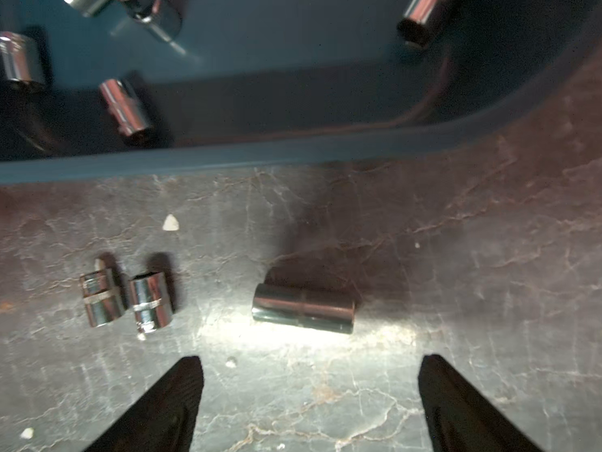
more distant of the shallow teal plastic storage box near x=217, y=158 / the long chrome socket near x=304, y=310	The long chrome socket.
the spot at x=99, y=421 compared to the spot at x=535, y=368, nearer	The spot at x=535, y=368.
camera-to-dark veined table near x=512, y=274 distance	12.8 centimetres.
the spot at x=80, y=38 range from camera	13.7 centimetres.
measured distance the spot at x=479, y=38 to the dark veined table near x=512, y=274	9.8 centimetres.
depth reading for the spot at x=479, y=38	10.6 centimetres.
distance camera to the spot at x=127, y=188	14.7 centimetres.
